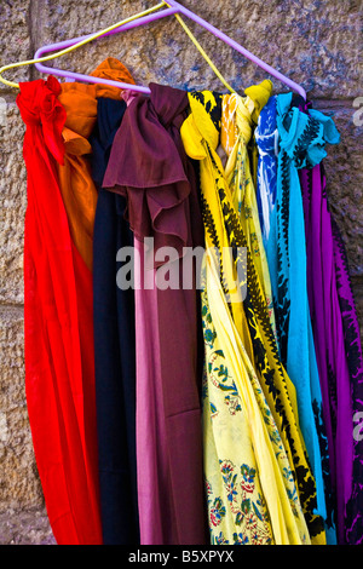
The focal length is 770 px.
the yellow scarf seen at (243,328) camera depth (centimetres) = 111.0
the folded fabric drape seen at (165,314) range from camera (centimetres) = 109.8
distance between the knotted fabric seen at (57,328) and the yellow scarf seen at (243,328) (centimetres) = 27.5
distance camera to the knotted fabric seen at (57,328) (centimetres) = 114.1
